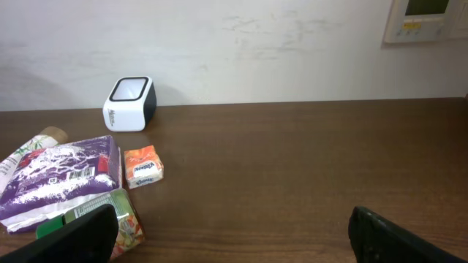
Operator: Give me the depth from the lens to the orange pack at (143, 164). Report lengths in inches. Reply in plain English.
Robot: The depth of the orange pack at (143, 164) is 14.5 in.
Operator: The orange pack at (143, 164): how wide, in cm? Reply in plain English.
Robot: Side to side, the width of the orange pack at (143, 164) is about 5.2 cm.
